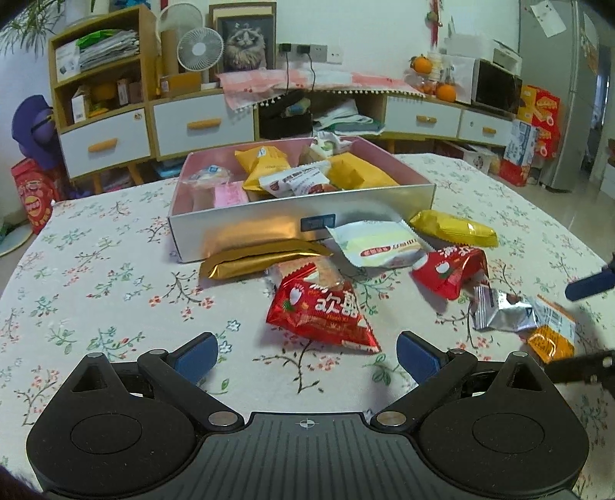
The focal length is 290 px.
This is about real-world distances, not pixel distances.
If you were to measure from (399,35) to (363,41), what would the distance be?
22.4cm

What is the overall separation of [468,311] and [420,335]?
0.050 meters

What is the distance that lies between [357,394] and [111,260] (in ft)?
0.827

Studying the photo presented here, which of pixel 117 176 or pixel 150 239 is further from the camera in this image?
pixel 117 176

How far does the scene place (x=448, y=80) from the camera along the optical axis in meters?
1.150

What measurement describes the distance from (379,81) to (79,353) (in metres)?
1.289

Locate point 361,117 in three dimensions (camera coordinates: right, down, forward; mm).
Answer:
(219, -614, 1072)

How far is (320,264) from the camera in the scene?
20.3 cm

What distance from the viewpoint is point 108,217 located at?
30.5cm

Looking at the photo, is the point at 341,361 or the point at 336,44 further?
the point at 336,44

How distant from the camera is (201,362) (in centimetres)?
12.0

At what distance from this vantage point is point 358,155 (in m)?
0.401

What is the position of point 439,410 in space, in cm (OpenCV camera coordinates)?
(3.1, 3.5, 5.7)

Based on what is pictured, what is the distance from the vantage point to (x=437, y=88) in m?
1.171

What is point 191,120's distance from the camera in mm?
859

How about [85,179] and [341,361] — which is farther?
[85,179]

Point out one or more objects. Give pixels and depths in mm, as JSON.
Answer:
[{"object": "silver-walled box", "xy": [268, 226], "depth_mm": 236}, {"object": "gold bar", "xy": [261, 259], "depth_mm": 217}, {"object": "table", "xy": [95, 269], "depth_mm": 225}]

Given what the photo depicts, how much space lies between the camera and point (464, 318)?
0.602 ft
